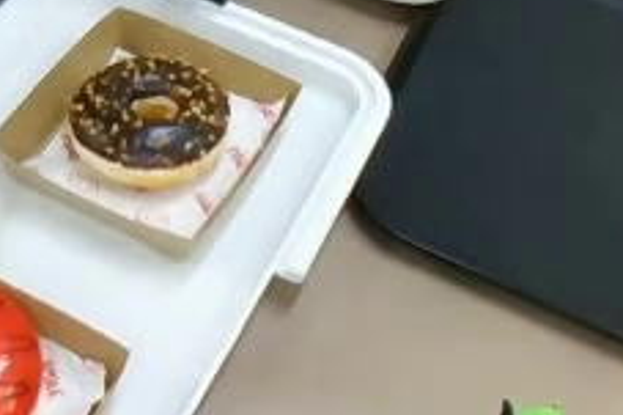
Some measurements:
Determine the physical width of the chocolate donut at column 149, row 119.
Best guess: 9 centimetres.
